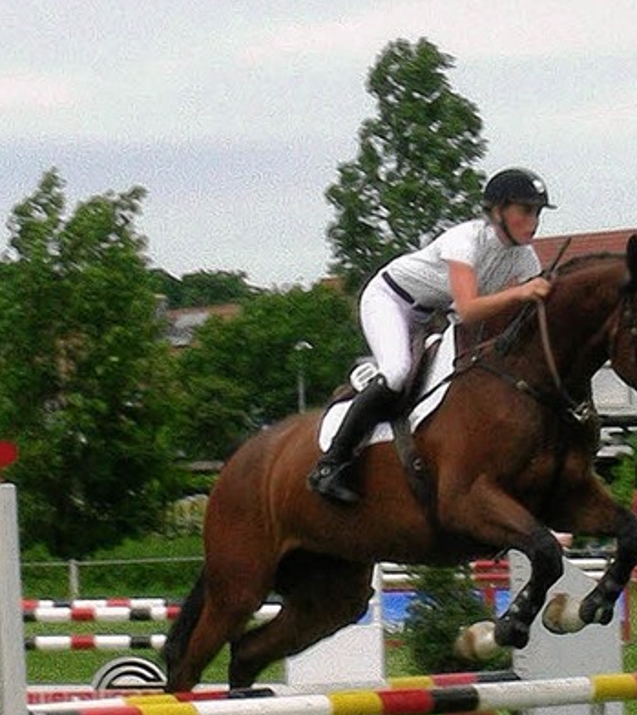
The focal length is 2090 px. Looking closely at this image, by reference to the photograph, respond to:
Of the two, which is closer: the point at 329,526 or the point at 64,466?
the point at 329,526

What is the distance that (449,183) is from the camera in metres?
47.8

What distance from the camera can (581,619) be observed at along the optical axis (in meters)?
5.81

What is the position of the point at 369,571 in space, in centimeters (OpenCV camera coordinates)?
(17, 72, 697)

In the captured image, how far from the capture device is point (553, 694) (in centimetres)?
531

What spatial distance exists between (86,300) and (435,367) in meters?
28.3

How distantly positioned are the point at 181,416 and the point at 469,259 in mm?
30547

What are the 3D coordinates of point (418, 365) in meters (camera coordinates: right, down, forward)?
(0.32, 0.03, 6.70)

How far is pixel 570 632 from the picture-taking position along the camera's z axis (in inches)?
231

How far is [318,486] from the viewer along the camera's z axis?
6578 millimetres

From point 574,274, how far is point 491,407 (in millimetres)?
494

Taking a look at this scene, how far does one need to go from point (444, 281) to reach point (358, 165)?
4161 centimetres

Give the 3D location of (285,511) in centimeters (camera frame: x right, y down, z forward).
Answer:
(-11, 50, 683)

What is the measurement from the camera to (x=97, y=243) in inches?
1380

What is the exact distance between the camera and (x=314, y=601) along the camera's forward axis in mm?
6978

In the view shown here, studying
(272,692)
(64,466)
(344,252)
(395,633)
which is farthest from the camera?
(344,252)

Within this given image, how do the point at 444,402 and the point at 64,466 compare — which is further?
the point at 64,466

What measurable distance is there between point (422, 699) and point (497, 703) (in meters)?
0.21

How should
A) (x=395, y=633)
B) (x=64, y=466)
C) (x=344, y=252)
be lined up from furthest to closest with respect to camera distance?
1. (x=344, y=252)
2. (x=64, y=466)
3. (x=395, y=633)

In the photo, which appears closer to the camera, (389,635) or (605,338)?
(605,338)

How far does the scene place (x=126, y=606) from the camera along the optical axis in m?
11.3

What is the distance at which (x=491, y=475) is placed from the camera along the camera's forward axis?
620cm

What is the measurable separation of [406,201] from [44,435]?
14.9 m
